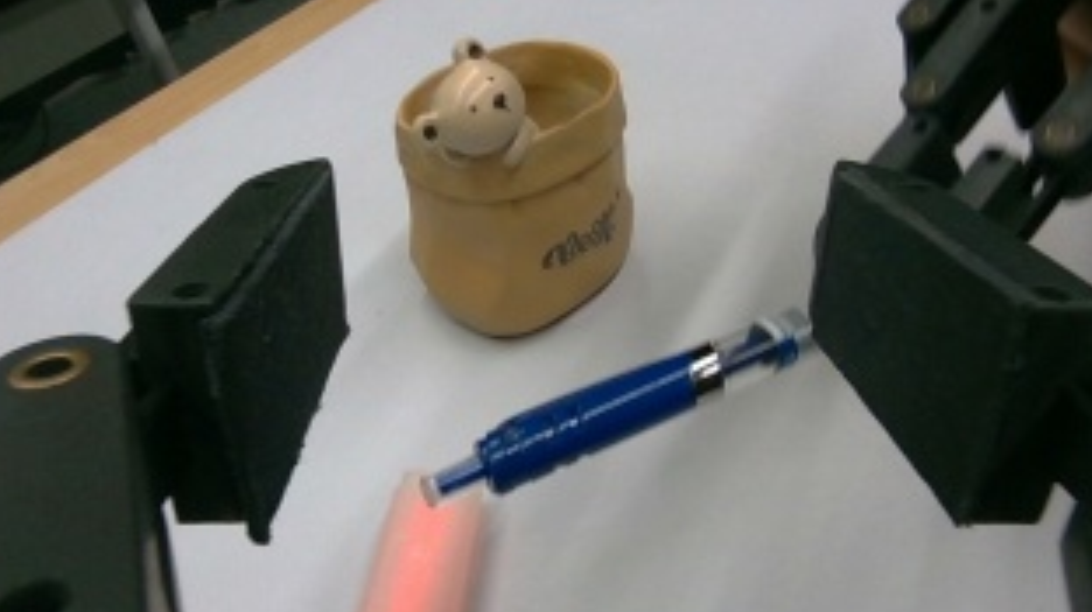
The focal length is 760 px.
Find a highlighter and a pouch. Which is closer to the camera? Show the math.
Highlighter: pixel (421, 578), depth ≈ 19.7 cm
Pouch: pixel (519, 187), depth ≈ 23.7 cm
Comparison: 19.7 < 23.7
Closer: highlighter
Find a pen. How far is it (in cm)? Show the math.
Pixel: (607, 414)
Edges: (605, 378), (631, 435)
Size in pixels = √((631 − 605)² + (435 − 378)²) = 63 px
Physical size ≈ 1.2 cm
Distance from the camera = focal length × physical size ÷ size in pixels = 760 × 1.2 ÷ 63 = 14.5 cm
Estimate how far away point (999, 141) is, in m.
0.323
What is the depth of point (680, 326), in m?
0.269
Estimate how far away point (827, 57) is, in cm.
39.6
